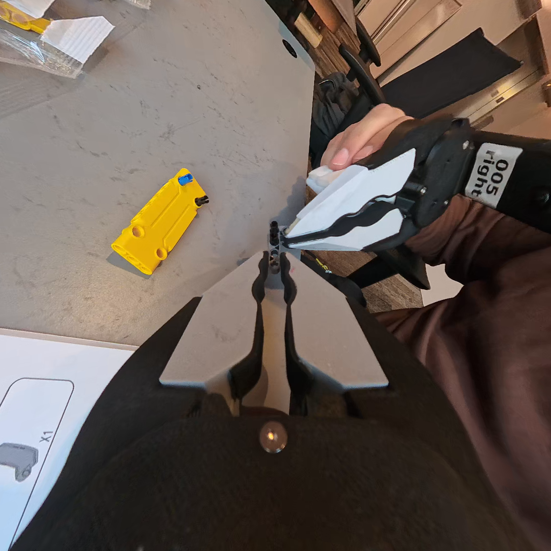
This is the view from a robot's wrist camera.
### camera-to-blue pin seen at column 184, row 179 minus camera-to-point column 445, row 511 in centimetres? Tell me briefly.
Looks like 10.3 cm.

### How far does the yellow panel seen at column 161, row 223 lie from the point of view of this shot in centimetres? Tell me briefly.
13.2 cm.

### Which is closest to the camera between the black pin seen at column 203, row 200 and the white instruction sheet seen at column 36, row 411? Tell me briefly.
The white instruction sheet sits closer.

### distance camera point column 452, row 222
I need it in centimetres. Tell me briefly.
Around 33.7 cm.

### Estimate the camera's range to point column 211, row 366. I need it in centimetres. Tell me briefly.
Looks like 6.8 cm.

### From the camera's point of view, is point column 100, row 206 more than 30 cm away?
No.

